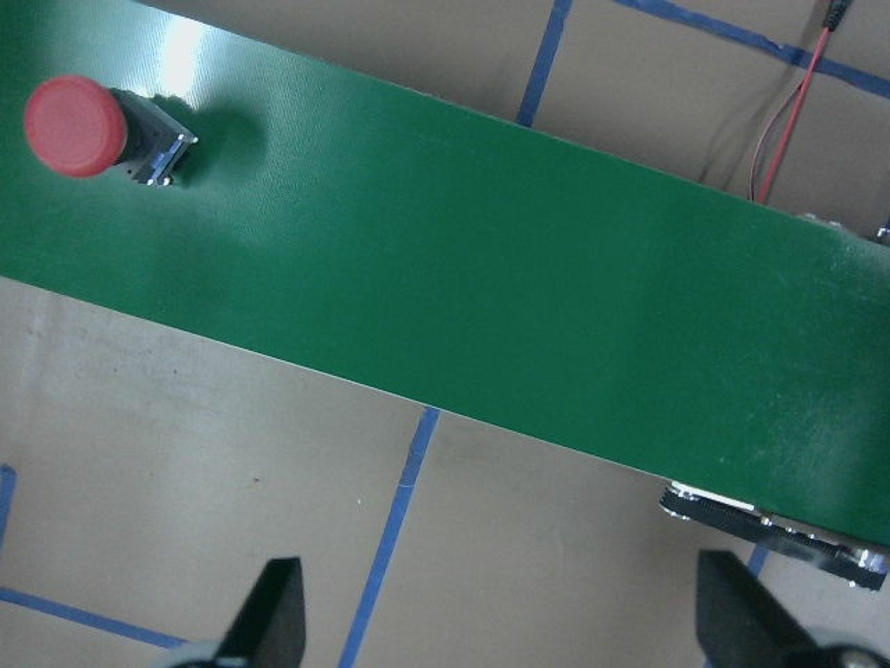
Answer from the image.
remaining end effector advance to the red button at (75, 125): 12.5 centimetres
the red button at (75, 125) lateral offset from jaws: Left by 16.9 centimetres
Vertical direction from the tool axis to the red button at (75, 125) in wrist view: Up
